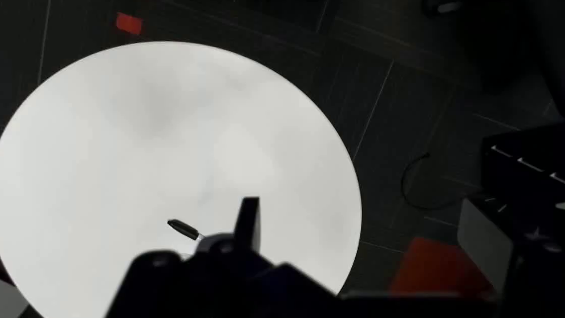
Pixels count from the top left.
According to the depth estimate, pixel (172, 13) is 117.2 cm from the camera.
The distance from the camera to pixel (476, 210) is 14.5 cm.
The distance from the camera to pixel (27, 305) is 136.4 cm.
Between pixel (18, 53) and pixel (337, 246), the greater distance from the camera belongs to pixel (18, 53).
